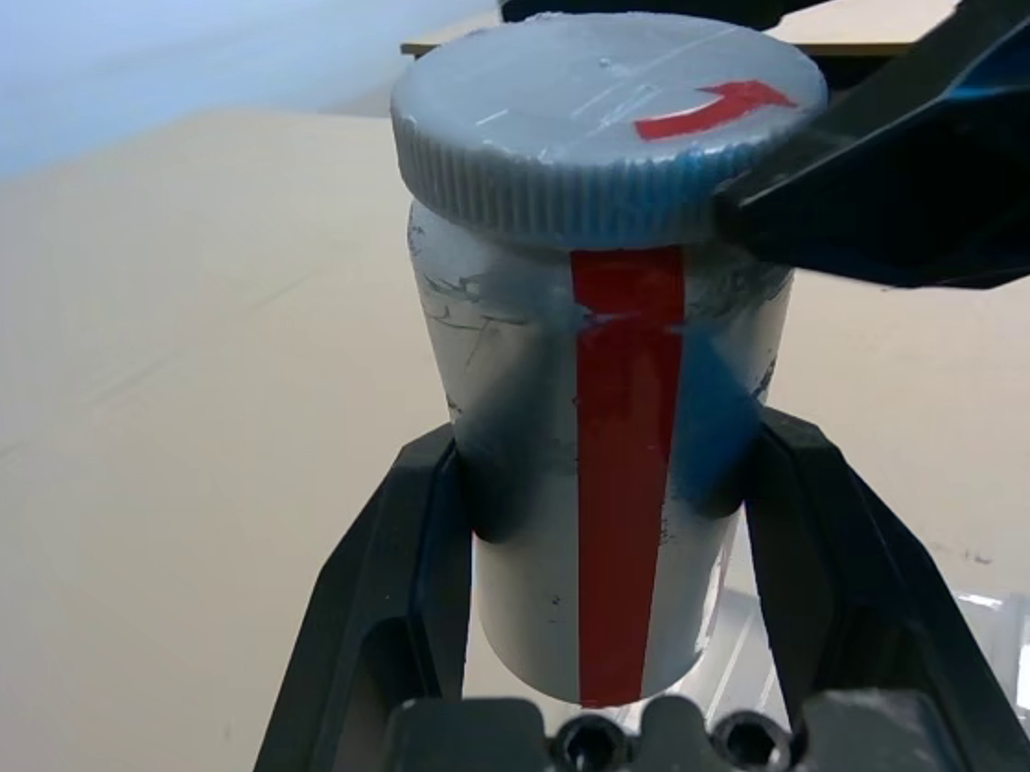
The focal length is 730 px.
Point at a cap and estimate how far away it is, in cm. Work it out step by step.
Position in the image: (592, 131)
Opposite edges: (395, 130), (791, 130)
Size in pixels = 791 − 395 = 396 px
Real size ≈ 4.3 cm
Depth = focal length × real size ÷ size in pixels = 730 × 4.3 ÷ 396 = 7.9 cm
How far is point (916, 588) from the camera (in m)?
0.08
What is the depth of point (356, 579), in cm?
8.7
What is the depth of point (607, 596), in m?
0.11
